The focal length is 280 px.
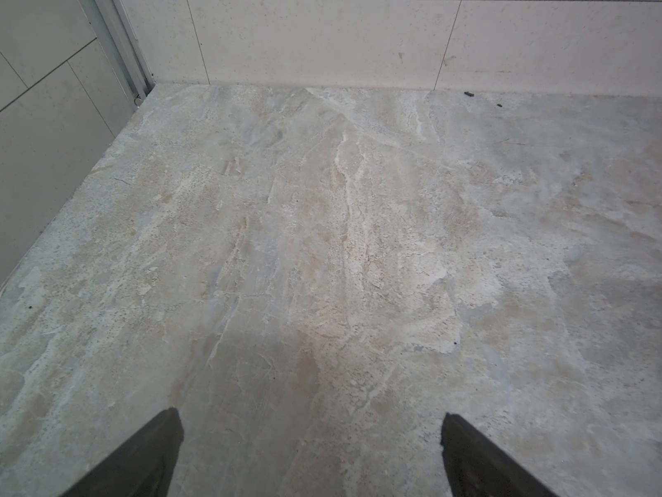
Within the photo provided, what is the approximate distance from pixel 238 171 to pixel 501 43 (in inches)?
12.74

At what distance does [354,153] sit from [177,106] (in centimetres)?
21.2

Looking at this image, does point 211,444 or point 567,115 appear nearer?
point 211,444

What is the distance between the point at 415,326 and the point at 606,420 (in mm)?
101

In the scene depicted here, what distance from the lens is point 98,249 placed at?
0.652ft

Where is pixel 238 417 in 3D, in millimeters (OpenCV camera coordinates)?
(-50, 84, 142)

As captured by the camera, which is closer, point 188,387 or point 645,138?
point 188,387

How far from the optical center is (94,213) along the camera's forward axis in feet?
0.718

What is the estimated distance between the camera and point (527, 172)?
260mm

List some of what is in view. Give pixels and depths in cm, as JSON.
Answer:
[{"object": "marbled grey-beige stone tabletop", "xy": [314, 215], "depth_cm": 22.3}, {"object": "pale tiled back wall", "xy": [314, 43], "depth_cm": 33.6}, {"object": "aluminium corner post", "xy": [120, 48], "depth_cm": 32.6}]

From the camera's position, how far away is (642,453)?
5.64 inches

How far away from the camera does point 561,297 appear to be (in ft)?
0.626

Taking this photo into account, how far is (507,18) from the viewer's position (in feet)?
1.036

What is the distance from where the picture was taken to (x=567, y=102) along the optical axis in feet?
1.078

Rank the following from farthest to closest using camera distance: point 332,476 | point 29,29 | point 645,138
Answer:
point 645,138 → point 29,29 → point 332,476

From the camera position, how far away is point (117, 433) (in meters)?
0.135

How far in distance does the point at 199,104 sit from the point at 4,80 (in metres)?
0.156

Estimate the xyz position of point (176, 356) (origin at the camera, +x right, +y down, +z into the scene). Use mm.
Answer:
(-92, 60, 158)
